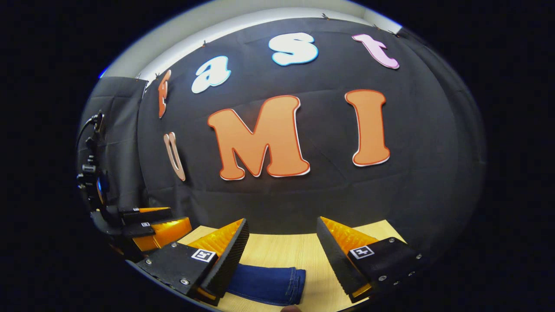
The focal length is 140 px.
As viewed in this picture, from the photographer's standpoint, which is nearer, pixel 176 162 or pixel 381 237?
pixel 381 237

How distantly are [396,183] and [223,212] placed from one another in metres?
0.704

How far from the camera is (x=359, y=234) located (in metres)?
0.087

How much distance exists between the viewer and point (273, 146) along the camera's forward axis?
42.2 cm

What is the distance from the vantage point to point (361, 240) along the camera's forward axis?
0.252 feet

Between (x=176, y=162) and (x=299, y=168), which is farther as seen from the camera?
(x=176, y=162)

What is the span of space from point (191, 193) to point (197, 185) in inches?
2.87

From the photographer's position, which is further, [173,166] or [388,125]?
[173,166]

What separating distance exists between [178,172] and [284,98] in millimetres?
598

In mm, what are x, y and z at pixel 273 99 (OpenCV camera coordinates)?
(-15, -215, 400)

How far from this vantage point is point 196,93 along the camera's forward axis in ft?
1.620

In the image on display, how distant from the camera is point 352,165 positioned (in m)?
0.383

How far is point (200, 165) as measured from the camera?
0.516 metres

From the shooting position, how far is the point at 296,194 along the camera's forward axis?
434mm

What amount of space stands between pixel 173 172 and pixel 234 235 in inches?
26.76

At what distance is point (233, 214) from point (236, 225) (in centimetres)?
44.2

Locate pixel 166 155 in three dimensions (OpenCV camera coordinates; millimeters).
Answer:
(-586, -23, 553)

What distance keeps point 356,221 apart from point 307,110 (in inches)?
19.23

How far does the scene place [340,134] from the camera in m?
0.373

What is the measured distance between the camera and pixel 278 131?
412 millimetres

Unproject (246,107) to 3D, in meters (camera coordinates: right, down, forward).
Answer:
(-0.107, -0.199, 0.431)
